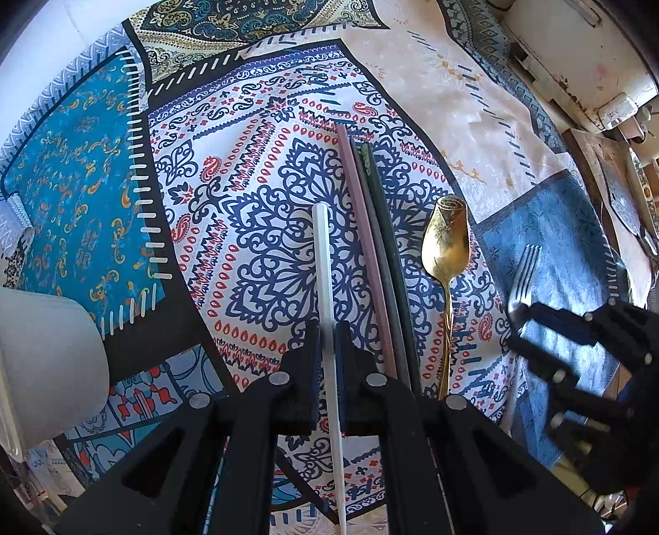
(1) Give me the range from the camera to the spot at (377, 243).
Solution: 5.3 in
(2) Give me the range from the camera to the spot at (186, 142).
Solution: 5.2 in
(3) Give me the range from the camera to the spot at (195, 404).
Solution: 2.5 in
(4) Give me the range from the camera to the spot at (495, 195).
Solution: 6.1 in
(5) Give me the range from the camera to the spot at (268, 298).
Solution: 5.0 in
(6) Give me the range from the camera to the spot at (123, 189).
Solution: 4.9 in
